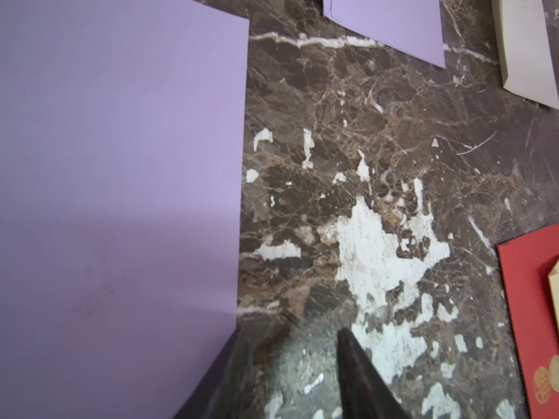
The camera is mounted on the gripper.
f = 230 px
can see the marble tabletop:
Yes
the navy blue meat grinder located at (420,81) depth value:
Not found
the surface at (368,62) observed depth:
145 millimeters
